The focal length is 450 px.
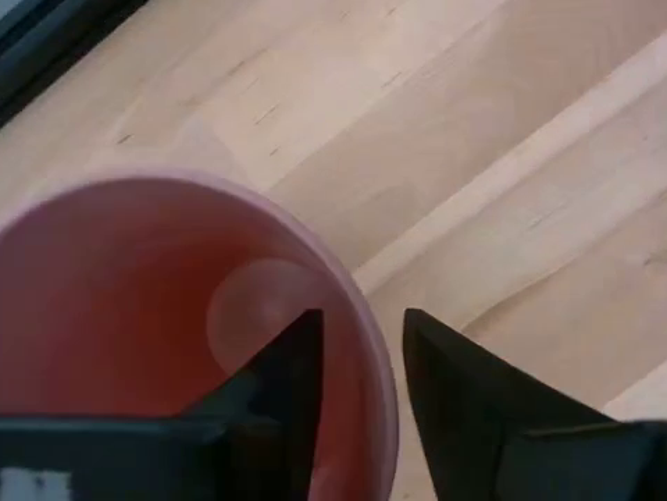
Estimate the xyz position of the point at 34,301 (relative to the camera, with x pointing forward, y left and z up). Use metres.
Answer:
(0.102, 0.070, -0.012)

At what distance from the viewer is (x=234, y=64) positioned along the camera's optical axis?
0.186m

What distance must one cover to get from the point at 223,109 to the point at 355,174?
0.202 ft

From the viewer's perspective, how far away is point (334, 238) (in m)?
0.178

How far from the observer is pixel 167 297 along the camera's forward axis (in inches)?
5.99

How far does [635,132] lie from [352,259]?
0.116 meters

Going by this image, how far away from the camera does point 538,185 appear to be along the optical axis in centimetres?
17.3

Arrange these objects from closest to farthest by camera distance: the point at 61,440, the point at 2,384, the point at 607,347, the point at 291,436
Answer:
the point at 61,440
the point at 291,436
the point at 2,384
the point at 607,347

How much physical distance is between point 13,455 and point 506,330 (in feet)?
0.539

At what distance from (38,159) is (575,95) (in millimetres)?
222

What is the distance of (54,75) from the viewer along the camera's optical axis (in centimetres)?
19.0

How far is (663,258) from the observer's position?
0.168 m

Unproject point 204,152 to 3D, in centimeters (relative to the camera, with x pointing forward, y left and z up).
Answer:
(18.5, 5.3, 4.0)

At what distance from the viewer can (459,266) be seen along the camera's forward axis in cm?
17.4

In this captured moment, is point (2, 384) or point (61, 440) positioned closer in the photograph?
point (61, 440)

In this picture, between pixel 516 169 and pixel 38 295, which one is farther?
pixel 516 169

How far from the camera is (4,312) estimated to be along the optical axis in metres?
0.095
